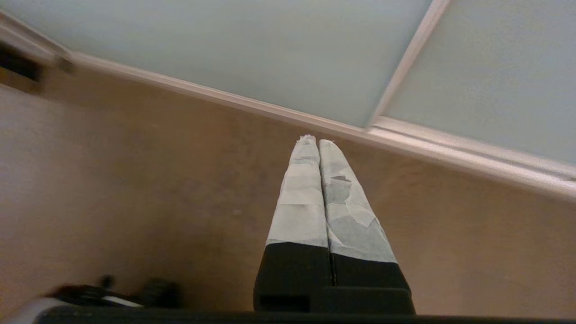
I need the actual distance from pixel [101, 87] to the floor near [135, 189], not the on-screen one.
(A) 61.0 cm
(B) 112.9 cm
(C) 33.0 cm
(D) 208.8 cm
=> (C) 33.0 cm
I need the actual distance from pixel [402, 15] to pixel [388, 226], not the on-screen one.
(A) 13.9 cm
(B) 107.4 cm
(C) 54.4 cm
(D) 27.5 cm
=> (C) 54.4 cm
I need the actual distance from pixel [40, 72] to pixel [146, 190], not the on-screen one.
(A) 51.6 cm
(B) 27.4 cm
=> (A) 51.6 cm
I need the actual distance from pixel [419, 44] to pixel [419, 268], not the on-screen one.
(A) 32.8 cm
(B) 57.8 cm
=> (B) 57.8 cm
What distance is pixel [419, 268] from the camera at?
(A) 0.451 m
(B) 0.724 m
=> (B) 0.724 m
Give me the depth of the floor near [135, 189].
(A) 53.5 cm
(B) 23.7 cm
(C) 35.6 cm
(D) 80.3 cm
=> (D) 80.3 cm
